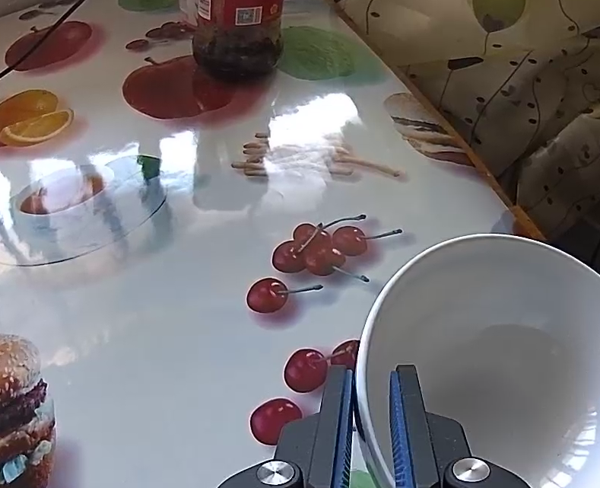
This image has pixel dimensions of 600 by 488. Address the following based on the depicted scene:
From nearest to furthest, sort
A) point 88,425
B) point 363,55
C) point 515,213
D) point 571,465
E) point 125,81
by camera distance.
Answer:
1. point 571,465
2. point 88,425
3. point 515,213
4. point 125,81
5. point 363,55

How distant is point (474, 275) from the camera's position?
14.6cm

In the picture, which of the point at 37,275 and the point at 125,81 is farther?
the point at 125,81

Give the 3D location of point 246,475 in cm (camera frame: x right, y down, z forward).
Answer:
(-1.1, 4.2, 7.8)

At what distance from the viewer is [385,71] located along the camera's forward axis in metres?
0.340

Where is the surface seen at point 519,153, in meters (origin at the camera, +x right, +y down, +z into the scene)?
(0.216, -0.092, 0.421)

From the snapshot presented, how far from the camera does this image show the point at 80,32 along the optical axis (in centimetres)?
35.6

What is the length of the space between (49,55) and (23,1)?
0.145m

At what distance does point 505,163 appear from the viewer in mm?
428

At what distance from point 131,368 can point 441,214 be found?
17.7 centimetres

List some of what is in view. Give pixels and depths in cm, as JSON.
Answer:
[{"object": "tabletop", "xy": [126, 300], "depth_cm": 20.2}, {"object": "bowl", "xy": [491, 361], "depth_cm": 14.7}]

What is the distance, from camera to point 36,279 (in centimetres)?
20.3

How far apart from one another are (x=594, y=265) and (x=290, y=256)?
1.669ft

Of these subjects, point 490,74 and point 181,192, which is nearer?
point 181,192

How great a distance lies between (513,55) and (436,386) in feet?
1.194

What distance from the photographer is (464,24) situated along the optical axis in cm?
37.6

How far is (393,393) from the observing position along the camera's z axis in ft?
0.346

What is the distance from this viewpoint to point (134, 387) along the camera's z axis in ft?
0.583
